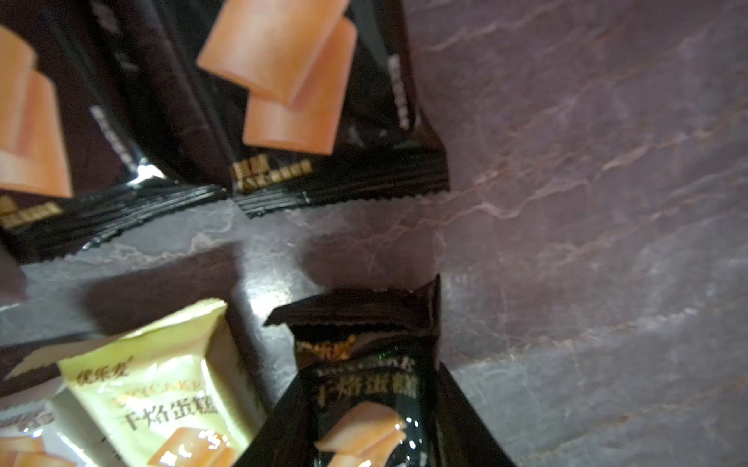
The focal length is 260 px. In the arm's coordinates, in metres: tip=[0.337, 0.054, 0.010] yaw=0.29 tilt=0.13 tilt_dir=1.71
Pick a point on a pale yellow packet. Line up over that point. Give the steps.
Pale yellow packet: pixel (162, 388)
Spot straight below the gripper: (370, 379)
Gap right in the image ~ -0.065 m
Gap up in the image ~ 0.009 m (measured parallel to the ground, though from here the point appears below the landing spot)
Image right, in the arm's axes = (cos(yaw), sin(yaw)) = (cos(0.29), sin(0.29)) = (0.958, 0.286)
Image up, in the arm's axes = (-sin(yaw), cos(yaw)) = (-0.286, 0.958)
Move = gap right * image right + gap up * image up = -0.065 * (0.958, 0.286) + 0.009 * (-0.286, 0.958) = (-0.065, -0.010) m
New position = tip + move = (0.337, 0.054) + (-0.065, -0.010) = (0.272, 0.044) m
Length of the move = sqrt((-0.065)**2 + (-0.010)**2) = 0.066 m
Lined up before the move (within 0.02 m)? 0.066 >= 0.02, so no
